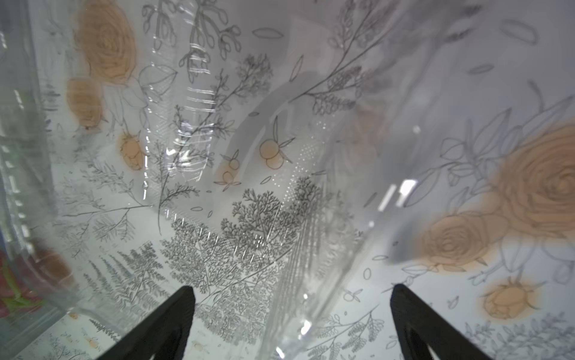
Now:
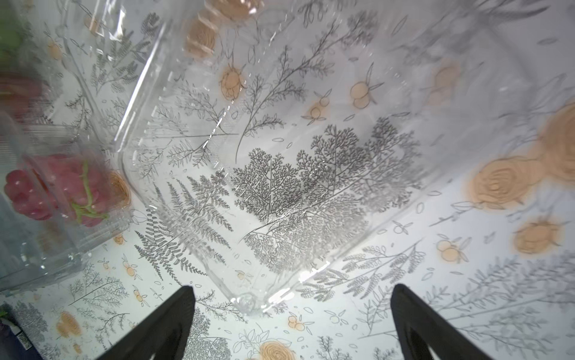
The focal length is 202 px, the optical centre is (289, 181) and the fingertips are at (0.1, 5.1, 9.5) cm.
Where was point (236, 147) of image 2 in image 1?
[156, 219]
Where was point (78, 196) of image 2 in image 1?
[4, 290]
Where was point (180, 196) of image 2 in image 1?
[118, 272]
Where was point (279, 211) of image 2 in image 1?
[218, 282]
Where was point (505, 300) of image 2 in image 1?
out of view
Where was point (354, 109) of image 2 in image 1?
[269, 171]
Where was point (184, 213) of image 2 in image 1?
[126, 288]
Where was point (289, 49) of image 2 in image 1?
[181, 109]
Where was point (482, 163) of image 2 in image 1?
[429, 221]
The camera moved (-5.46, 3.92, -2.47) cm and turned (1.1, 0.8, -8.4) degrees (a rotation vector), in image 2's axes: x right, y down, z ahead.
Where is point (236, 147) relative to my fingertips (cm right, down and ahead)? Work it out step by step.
Match in image 1: (156, 219)
Lens distortion: small
Corrected for the turn = (156, 219) rotated by (-1.1, -0.8, 8.4) degrees = (147, 203)
Parallax in x = 147 - 236 = -89 px
Pixels from centre = 147 - 289 = -142 px
Depth = (focal length × move right - pixels from centre × move ahead) / parallax = (202 × (-5.46) - (-142) × (-2.47)) / (-89) = (-1102.92 - 350.74) / (-89) = -1453.66 / (-89) = 16.3 cm
Right of the camera = (x - centre x) × depth / focal length = (236 - 289) × 16.3 / 202 = -4.3 cm
Down from the camera = (y - centre y) × depth / focal length = (147 - 181) × 16.3 / 202 = -2.7 cm
From the fingertips = (right, down, depth) - fingertips = (-4.3, -2.7, 16.3) - (0.1, 5.1, 9.5) = (-4.4, -7.8, 6.8) cm
Would the fingertips close on that exact spot? no
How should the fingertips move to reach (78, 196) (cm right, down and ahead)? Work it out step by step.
Match in image 1: (4, 290)
Lens distortion: small
Corrected for the turn = (4, 290) rotated by (-1.1, -0.8, 8.4) degrees = (-21, 253)
Parallax in x = -21 - 78 = -99 px
Pixels from centre = -21 - 289 = -310 px
Depth = (focal length × move right - pixels from centre × move ahead) / parallax = (202 × (-5.46) - (-310) × (-2.47)) / (-99) = (-1102.92 - 765.7) / (-99) = -1868.62 / (-99) = 18.9 cm
Right of the camera ≈ -19.9 cm
Down from the camera ≈ 1.3 cm
From the fingertips = (right, down, depth) - fingertips = (-19.9, 1.3, 18.9) - (0.1, 5.1, 9.5) = (-20.0, -3.8, 9.4) cm
Would the fingertips close on that exact spot? no
